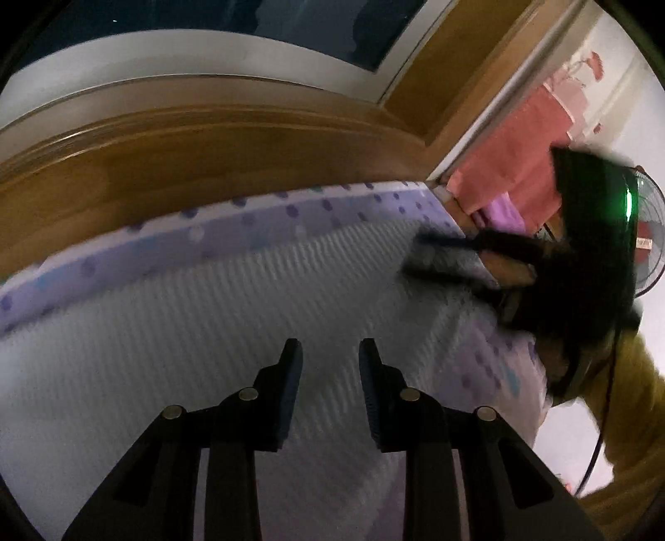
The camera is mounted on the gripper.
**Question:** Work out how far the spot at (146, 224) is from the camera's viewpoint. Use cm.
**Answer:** 14.2cm

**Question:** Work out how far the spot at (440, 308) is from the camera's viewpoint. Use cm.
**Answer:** 23.8cm

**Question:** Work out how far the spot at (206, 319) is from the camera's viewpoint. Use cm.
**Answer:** 13.5cm

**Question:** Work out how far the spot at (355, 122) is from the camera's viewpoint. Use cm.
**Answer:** 20.9cm

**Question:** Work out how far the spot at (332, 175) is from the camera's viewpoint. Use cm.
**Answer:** 24.7cm

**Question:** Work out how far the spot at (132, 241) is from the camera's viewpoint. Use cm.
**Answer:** 13.2cm

